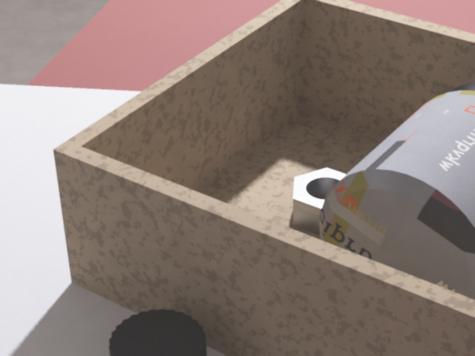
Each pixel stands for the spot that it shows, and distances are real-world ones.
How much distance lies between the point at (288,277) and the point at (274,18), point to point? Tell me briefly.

Just about 19.9 centimeters.

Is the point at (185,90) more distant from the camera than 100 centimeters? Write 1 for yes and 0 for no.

0

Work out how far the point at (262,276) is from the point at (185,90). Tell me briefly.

Looks like 13.3 centimeters.

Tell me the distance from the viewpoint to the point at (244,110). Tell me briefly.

The camera is 61.3 centimeters from the point at (244,110).

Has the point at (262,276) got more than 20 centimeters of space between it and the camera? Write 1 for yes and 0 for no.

1

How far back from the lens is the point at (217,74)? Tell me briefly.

Estimated at 58.1 centimeters.

